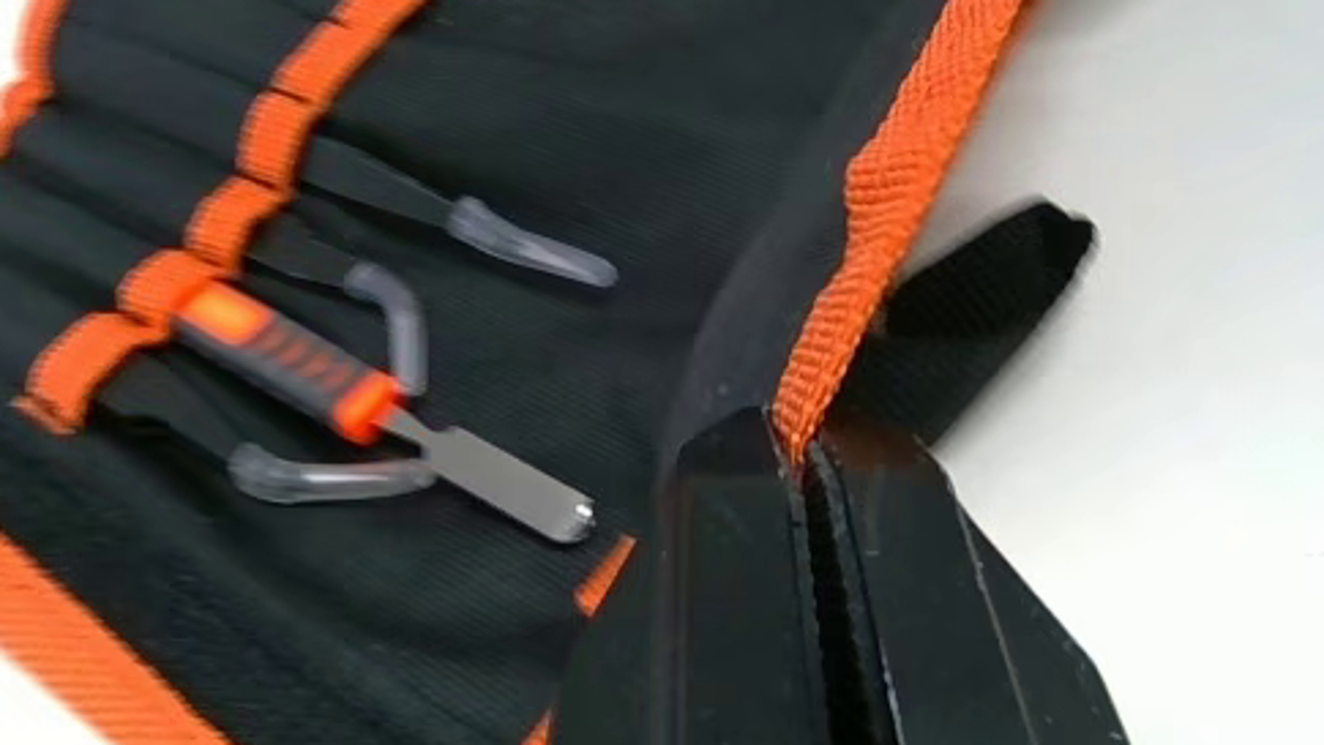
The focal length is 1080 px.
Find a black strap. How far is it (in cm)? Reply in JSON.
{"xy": [956, 317], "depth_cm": 13.4}
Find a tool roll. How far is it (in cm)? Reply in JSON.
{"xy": [479, 143], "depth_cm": 15.9}
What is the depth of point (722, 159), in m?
0.151
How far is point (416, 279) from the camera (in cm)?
15.1
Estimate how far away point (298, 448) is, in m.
0.139
